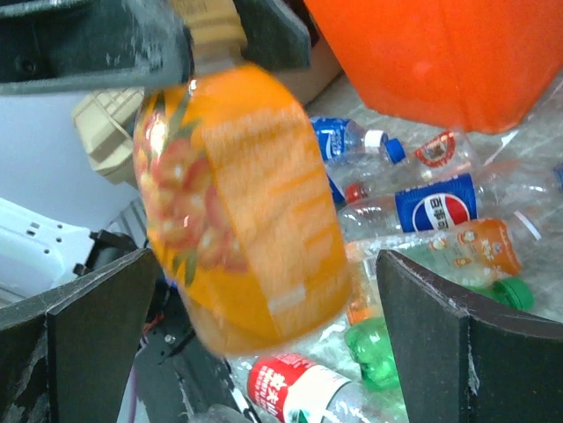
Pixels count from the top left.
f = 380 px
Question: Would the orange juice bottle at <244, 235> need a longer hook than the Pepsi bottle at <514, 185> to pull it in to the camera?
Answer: No

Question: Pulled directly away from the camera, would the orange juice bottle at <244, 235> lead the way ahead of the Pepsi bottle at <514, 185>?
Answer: No

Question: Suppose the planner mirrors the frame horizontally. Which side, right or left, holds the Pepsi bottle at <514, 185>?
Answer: Left

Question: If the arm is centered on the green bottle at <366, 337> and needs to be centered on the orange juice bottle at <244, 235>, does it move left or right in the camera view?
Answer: Left

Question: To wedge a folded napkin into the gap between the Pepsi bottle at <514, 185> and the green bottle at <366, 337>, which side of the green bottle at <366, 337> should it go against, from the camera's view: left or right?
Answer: Right

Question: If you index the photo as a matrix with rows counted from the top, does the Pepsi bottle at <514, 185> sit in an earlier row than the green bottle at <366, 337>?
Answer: Yes

